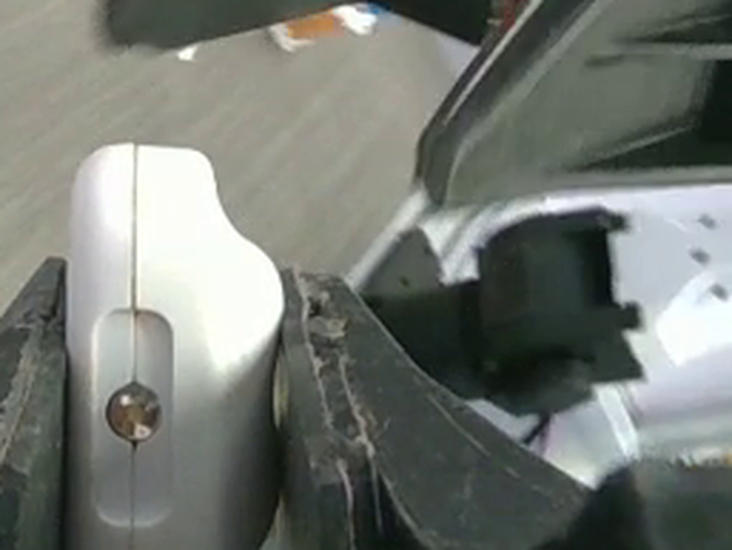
**Of the two, the point at (659, 81) and the point at (403, 223), which is closest to the camera?**
the point at (659, 81)

**Give the 3D distance separating the point at (152, 189) and the point at (403, 223). [centimeters]**
64.2 centimeters

**In this picture, how far from the camera is the point at (152, 189)? [centimeters]**
11.2 centimeters

**At what distance from the camera does the point at (687, 101) appear? [centimeters]**
22.5 centimeters

**Need the closer of the point at (536, 500) and the point at (693, 29) to the camera.**
the point at (536, 500)

